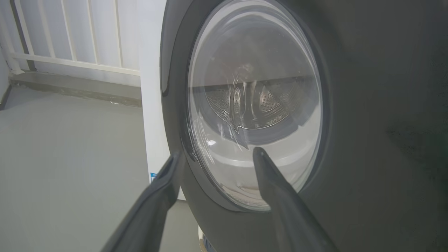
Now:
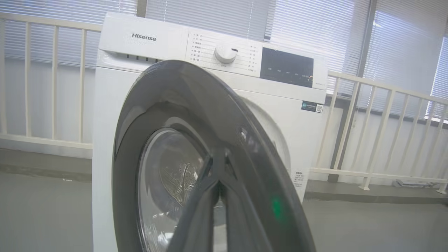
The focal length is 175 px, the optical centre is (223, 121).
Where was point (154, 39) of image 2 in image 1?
out of view
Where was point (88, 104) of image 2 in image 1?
[124, 27]
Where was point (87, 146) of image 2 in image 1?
[128, 71]
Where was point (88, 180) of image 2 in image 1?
[132, 103]
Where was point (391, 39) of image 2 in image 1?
out of view
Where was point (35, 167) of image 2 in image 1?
[85, 90]
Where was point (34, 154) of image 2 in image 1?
[82, 79]
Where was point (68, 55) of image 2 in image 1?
out of view
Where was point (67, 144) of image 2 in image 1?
[110, 68]
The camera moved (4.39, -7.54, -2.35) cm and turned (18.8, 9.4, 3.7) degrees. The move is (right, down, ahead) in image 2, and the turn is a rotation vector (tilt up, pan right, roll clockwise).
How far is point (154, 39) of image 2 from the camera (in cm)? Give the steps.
In image 1: out of view, so can't triangulate
Depth ~ 39.8 cm
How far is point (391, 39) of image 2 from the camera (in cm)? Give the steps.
In image 1: out of view, so can't triangulate
Depth ~ 126.4 cm
